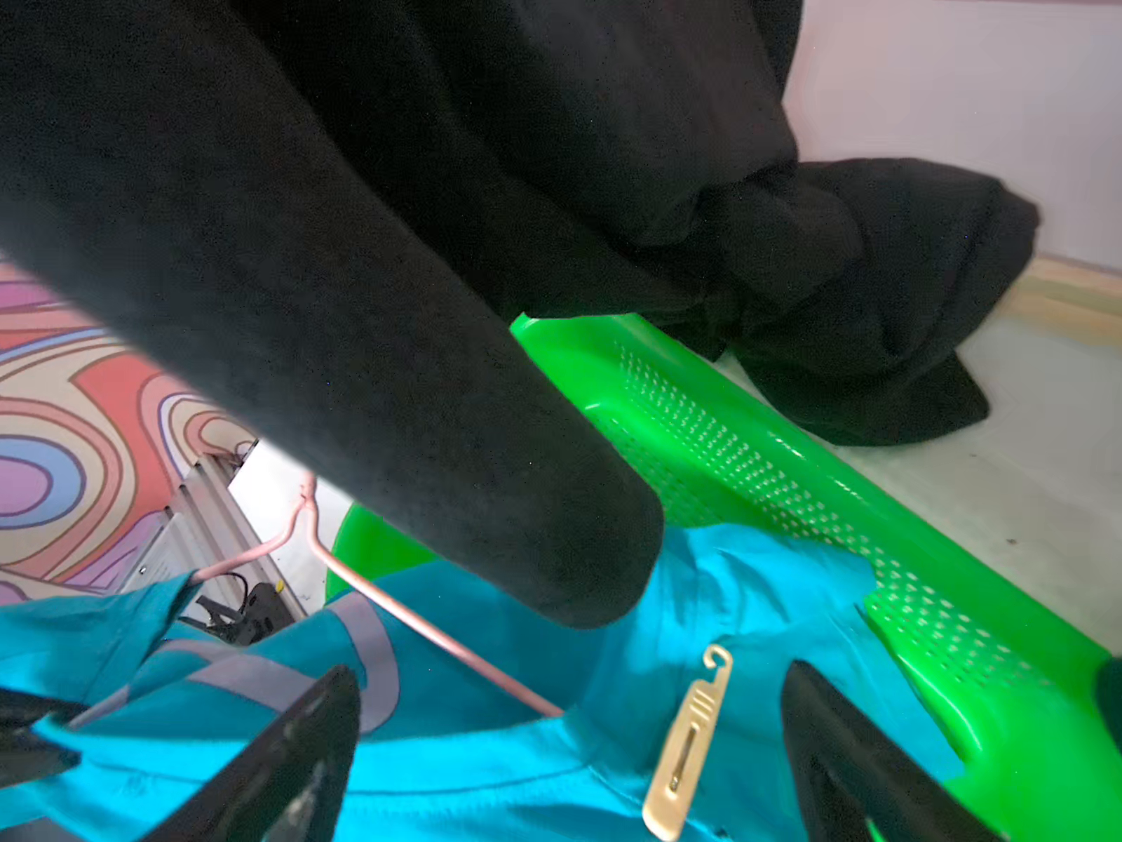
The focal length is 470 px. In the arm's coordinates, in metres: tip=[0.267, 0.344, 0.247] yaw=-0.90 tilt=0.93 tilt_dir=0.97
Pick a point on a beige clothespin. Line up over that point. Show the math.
Beige clothespin: pixel (677, 773)
Where the gripper would land: (689, 662)
Error right in the image ≈ -0.001 m
Error up in the image ≈ -0.034 m
Image right, in the arm's axes = (cos(yaw), sin(yaw)) = (cos(-0.90), sin(-0.90)) = (0.622, -0.783)
Image up, in the arm's axes = (-sin(yaw), cos(yaw)) = (0.783, 0.622)
Move = error right × image right + error up × image up = -0.001 × (0.622, -0.783) + (-0.034) × (0.783, 0.622) = (-0.027, -0.020) m
New position = tip + move = (0.267, 0.344) + (-0.027, -0.020) = (0.240, 0.324) m
Distance to move = √((-0.027)² + (-0.020)²) = 0.034 m
Lined up already (within 0.02 m)? 0.034 ≥ 0.02, so no
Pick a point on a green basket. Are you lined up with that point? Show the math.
Green basket: pixel (1000, 664)
Where the gripper would land: (689, 662)
Error right in the image ≈ 0.129 m
Error up in the image ≈ 0.001 m
Image right, in the arm's axes = (cos(yaw), sin(yaw)) = (cos(-0.90), sin(-0.90)) = (0.622, -0.783)
Image up, in the arm's axes = (-sin(yaw), cos(yaw)) = (0.783, 0.622)
Move = error right × image right + error up × image up = 0.129 × (0.622, -0.783) + 0.001 × (0.783, 0.622) = (0.081, -0.100) m
New position = tip + move = (0.267, 0.344) + (0.081, -0.100) = (0.348, 0.244) m
Distance to move = √(0.081² + (-0.100)²) = 0.129 m
Lined up (within 0.02 m)? 0.129 ≥ 0.02, so no
